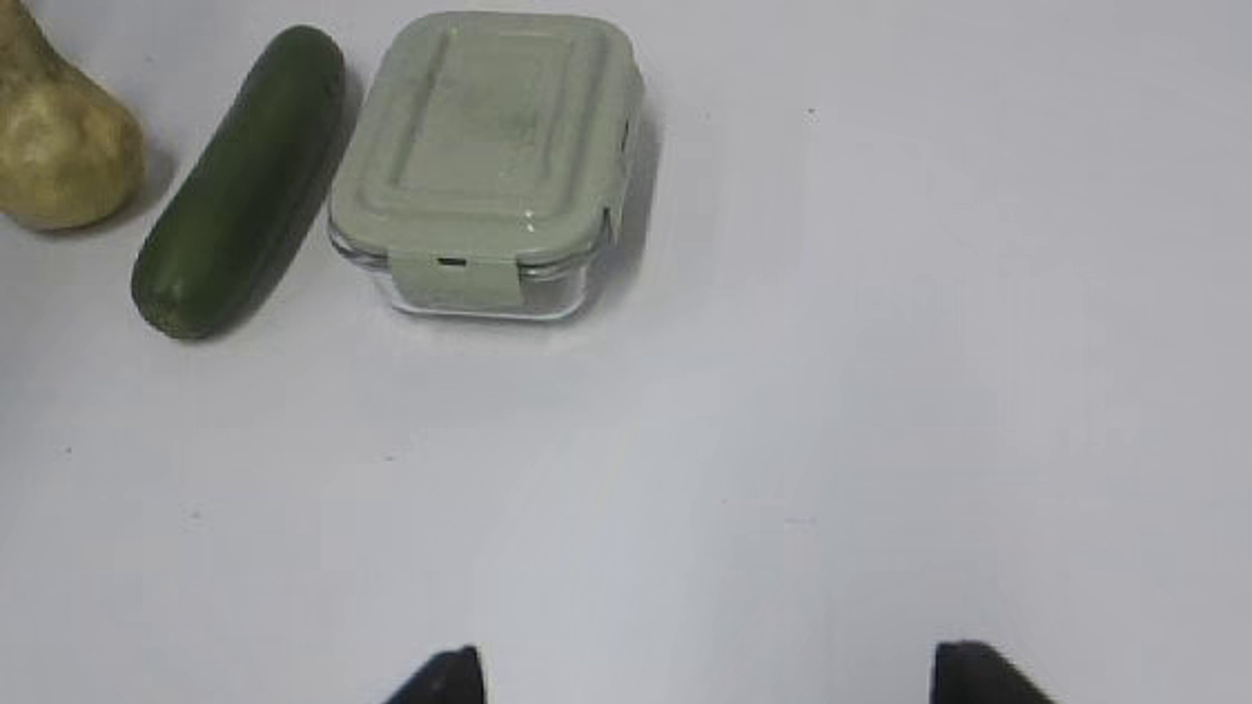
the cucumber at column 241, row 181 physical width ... 0.049 m
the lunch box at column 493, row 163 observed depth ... 0.395 m
